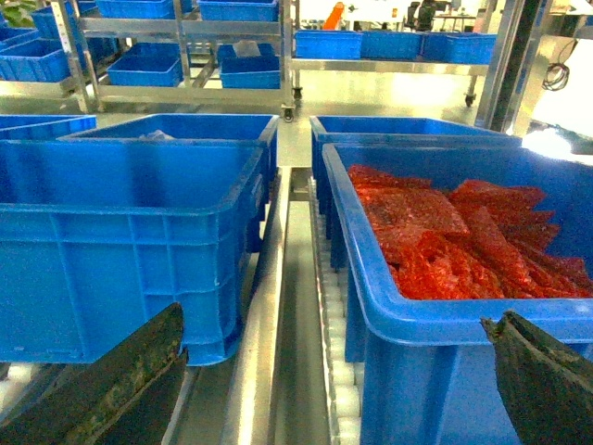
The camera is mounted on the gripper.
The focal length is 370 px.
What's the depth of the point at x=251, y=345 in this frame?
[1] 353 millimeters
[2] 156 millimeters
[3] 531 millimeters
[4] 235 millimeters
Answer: 1
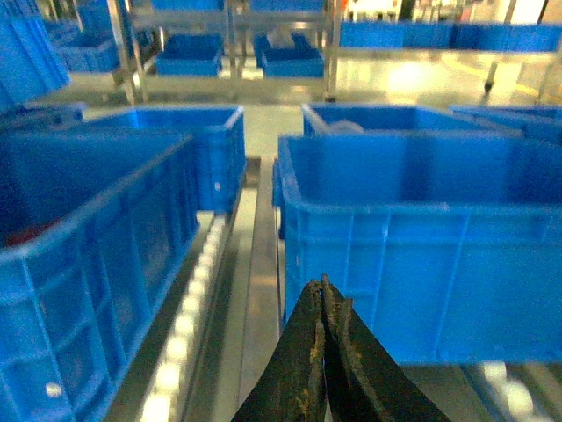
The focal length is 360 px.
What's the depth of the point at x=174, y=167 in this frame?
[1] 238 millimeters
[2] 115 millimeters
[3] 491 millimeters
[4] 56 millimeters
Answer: 3
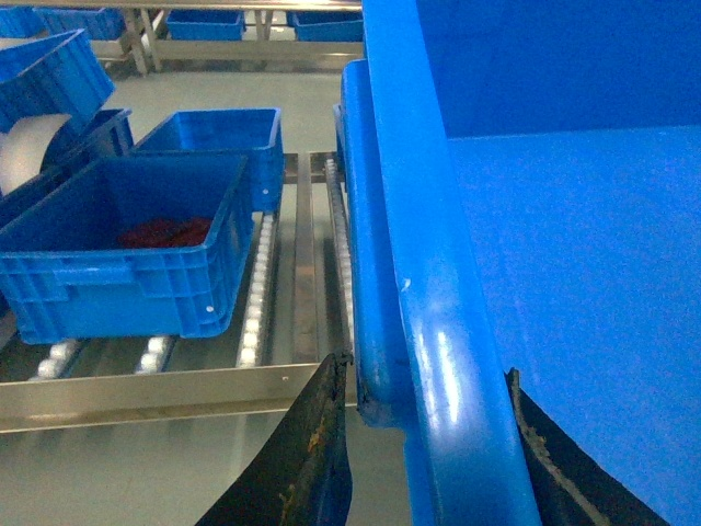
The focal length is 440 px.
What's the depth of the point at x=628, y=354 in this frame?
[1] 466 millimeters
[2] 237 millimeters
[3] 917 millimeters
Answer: 2
